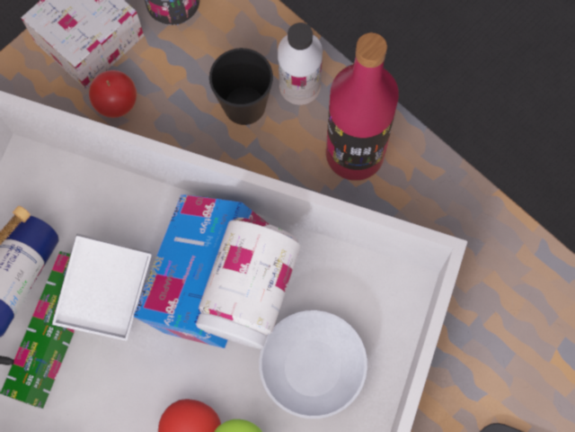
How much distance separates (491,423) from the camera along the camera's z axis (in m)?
1.17

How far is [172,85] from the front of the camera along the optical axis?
1313 millimetres

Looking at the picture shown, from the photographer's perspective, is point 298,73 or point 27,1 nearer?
point 298,73

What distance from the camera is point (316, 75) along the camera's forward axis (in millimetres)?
1238

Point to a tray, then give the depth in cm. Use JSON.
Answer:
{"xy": [101, 287], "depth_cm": 117.2}

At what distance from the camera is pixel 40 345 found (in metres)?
1.16

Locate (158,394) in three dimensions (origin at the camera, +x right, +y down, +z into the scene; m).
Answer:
(-0.154, 0.213, 1.193)

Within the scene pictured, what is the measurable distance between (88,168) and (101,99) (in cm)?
9.1

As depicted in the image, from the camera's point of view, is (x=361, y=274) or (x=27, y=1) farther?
(x=27, y=1)

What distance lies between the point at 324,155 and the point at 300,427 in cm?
34.6

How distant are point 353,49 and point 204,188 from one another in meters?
1.04

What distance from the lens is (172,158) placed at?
1161mm

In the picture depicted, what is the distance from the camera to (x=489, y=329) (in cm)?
121.5

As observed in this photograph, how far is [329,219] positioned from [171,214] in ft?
0.70

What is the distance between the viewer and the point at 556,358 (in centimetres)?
120.4

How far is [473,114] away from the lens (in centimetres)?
214.0

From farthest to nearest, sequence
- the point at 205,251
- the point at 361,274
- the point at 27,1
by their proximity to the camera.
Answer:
the point at 27,1
the point at 361,274
the point at 205,251

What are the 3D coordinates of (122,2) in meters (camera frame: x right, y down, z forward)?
(-0.210, -0.272, 1.271)
